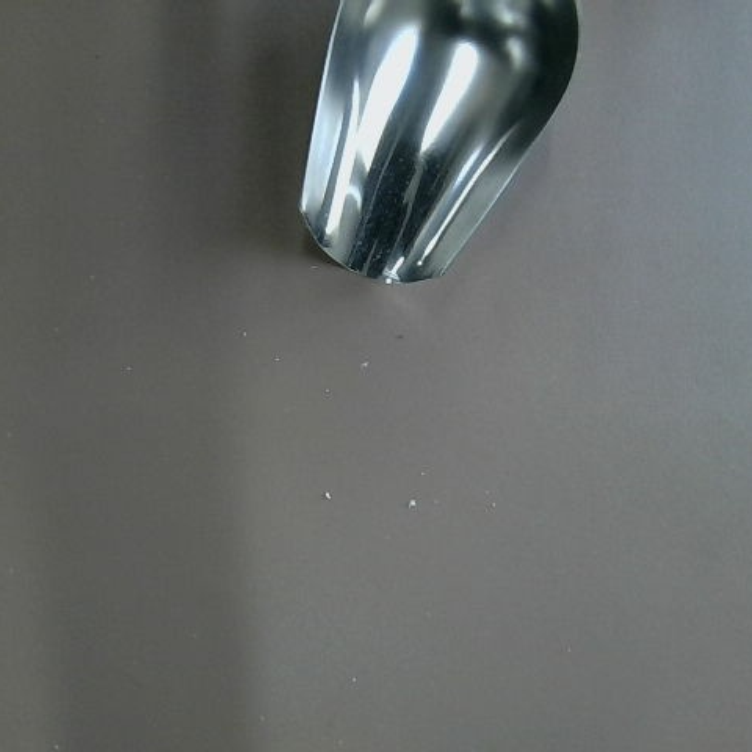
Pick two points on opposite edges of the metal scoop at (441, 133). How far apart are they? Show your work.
True span: about 9.0 cm
Opposite edges: (315, 110), (526, 150)
Span in pixels = sqrt((526 - 315)^2 + (150 - 110)^2) = 215 px
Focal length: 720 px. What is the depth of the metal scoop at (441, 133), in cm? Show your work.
Distance from the camera = focal length * true span / span in pixels = 720 * 9.0 / 215 = 30.1 cm
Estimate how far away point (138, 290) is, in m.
0.326
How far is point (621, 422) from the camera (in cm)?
34.1
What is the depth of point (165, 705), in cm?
33.7
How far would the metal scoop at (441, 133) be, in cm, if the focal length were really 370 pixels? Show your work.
Distance from the camera = focal length * true span / span in pixels = 370 * 9.0 / 215 = 15.5 cm
